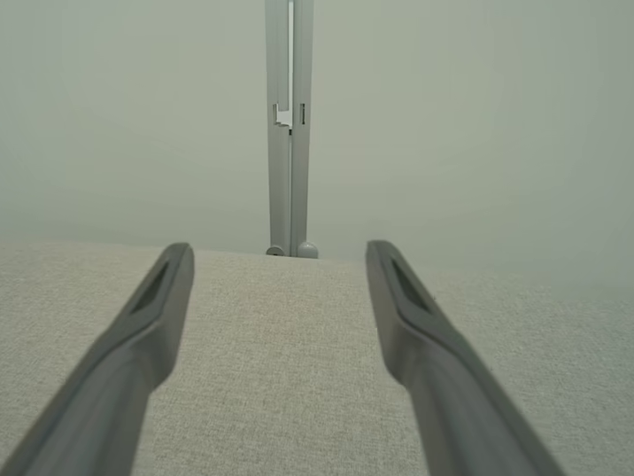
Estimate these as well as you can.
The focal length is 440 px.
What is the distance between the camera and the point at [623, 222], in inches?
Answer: 29.9 in
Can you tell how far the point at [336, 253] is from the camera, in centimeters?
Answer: 84.4 cm
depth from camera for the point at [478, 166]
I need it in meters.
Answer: 0.750 m
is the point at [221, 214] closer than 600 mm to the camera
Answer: no
